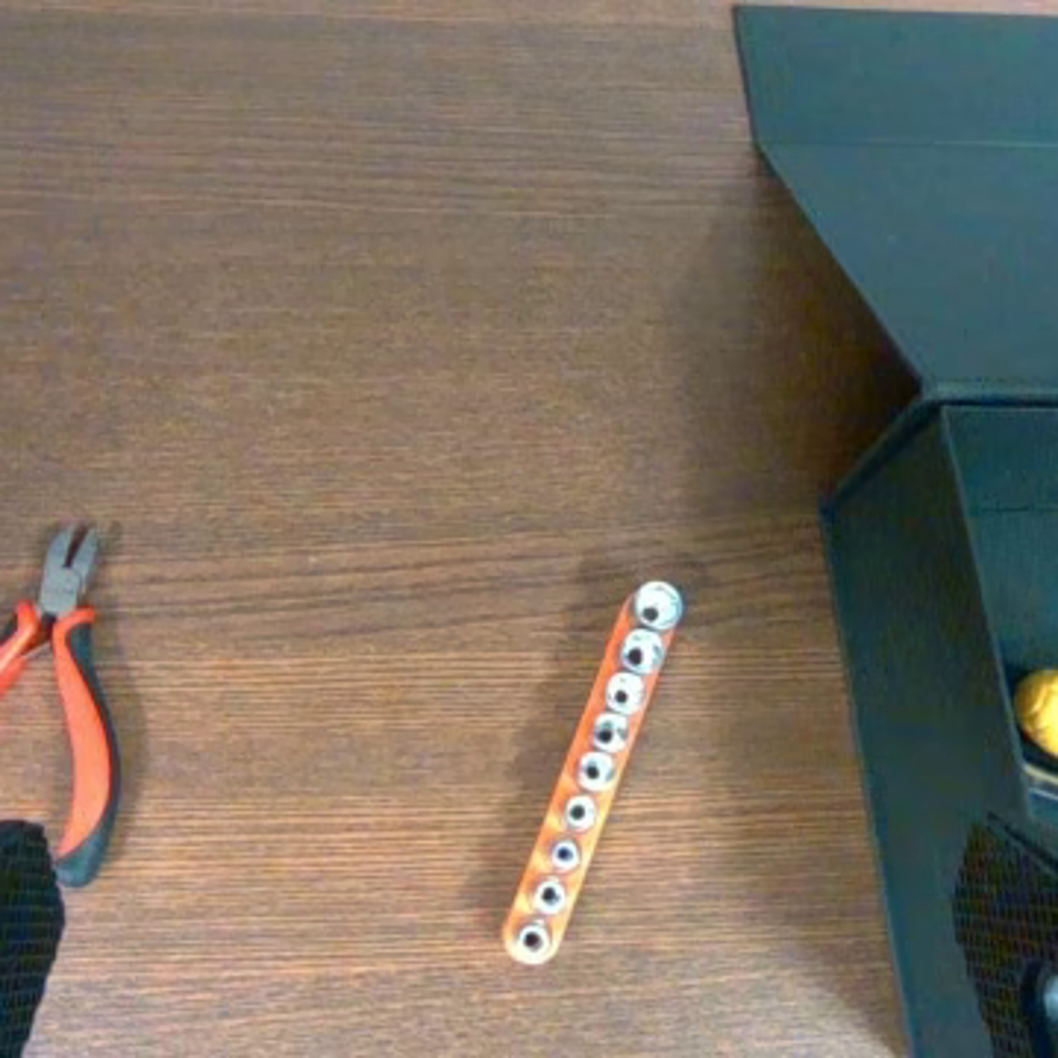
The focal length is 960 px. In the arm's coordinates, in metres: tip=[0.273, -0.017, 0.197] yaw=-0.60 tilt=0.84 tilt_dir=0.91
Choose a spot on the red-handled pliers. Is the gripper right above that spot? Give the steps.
Red-handled pliers: pixel (51, 618)
Going straight down, the gripper lands at: (465, 897)
Gap right in the picture ≈ -0.130 m
Gap up in the picture ≈ 0.079 m
Picture right, in the arm's axes = (cos(yaw), sin(yaw)) = (cos(-0.60), sin(-0.60)) = (0.825, -0.565)
Picture up, in the arm's axes = (-sin(yaw), cos(yaw)) = (0.565, 0.825)
Move = gap right × picture right + gap up × picture up = -0.130 × (0.825, -0.565) + 0.079 × (0.565, 0.825) = (-0.063, 0.139) m
New position = tip + move = (0.273, -0.017) + (-0.063, 0.139) = (0.210, 0.122) m
Distance to move = √((-0.063)² + 0.139²) = 0.153 m
Lined up (within 0.02 m)? 0.153 ≥ 0.02, so no
